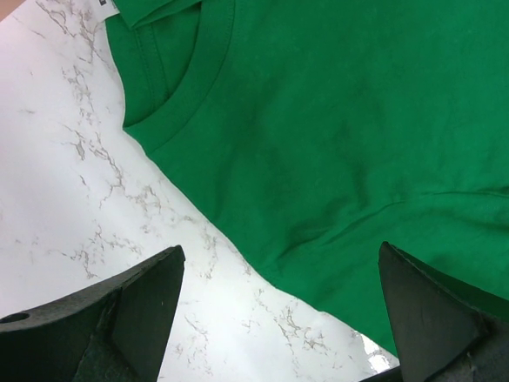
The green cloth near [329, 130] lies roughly 10.9 centimeters from the fingertips.
